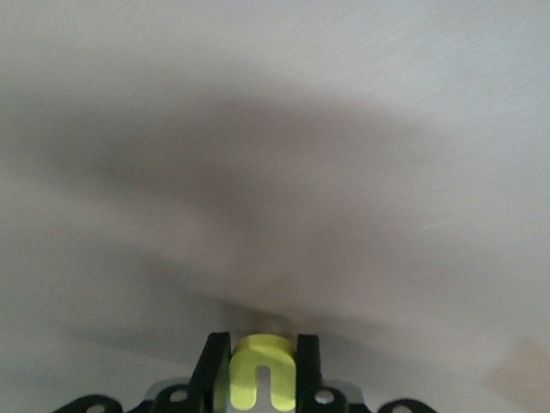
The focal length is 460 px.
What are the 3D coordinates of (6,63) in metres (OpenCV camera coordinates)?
(-0.088, -0.047, 0.153)

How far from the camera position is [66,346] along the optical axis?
17.6 cm

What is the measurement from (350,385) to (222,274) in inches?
2.42

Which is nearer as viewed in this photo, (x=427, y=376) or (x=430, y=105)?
(x=430, y=105)

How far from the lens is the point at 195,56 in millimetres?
147

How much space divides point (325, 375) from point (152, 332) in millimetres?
65

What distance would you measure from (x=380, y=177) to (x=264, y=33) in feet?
0.20

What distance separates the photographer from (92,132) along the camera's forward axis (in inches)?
6.14

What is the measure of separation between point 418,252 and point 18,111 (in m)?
0.14

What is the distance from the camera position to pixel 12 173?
6.37 inches

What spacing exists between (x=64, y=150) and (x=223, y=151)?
0.178 ft

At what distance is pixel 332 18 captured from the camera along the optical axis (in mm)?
141

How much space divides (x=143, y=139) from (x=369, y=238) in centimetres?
8.3

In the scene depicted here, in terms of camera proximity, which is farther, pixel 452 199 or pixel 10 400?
pixel 10 400

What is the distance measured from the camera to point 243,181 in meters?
0.16

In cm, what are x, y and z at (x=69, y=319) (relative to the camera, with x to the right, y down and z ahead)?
(-7.5, 4.1, 17.3)

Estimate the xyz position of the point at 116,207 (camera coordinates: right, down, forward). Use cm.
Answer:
(-5.5, 0.0, 16.2)

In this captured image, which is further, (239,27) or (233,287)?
(233,287)

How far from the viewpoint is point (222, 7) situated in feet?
0.47

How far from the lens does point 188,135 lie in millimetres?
154

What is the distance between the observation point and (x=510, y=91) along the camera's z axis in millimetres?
142
